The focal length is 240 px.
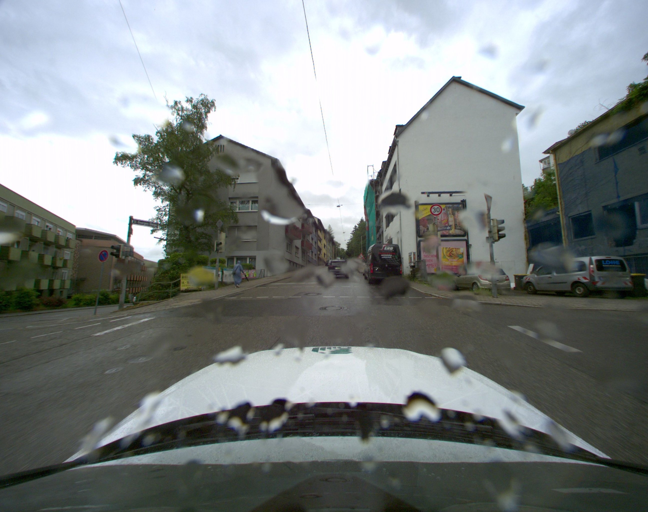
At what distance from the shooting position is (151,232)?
1959 cm

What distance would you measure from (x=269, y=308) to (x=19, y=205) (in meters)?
35.1

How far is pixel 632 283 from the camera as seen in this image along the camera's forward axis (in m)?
10.1

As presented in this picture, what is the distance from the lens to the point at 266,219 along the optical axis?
2261 centimetres

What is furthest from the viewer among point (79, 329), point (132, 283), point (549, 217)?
point (132, 283)

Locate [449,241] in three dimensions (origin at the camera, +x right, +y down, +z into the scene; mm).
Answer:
(9752, -1047, 19568)

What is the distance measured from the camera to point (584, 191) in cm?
1463

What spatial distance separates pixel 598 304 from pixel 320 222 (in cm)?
5567

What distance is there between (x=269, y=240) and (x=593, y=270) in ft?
68.4

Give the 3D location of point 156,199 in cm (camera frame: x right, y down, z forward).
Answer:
(-1243, -394, 1750)

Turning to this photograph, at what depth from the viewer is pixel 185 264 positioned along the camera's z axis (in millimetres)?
13414

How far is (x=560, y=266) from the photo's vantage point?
38.7 ft

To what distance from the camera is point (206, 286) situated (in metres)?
13.7

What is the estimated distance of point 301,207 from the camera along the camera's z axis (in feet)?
124

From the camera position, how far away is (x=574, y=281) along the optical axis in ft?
36.0

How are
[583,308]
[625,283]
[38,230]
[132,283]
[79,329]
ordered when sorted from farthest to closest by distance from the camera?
[132,283]
[38,230]
[625,283]
[583,308]
[79,329]

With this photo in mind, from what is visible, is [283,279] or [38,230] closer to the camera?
[283,279]

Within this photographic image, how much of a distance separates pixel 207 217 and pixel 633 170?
84.7ft

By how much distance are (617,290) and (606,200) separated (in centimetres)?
623

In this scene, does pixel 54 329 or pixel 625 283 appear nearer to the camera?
pixel 54 329

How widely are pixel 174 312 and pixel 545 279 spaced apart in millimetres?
16785

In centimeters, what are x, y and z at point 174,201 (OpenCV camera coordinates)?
(-1147, -393, 1803)

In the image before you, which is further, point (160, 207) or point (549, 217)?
point (160, 207)
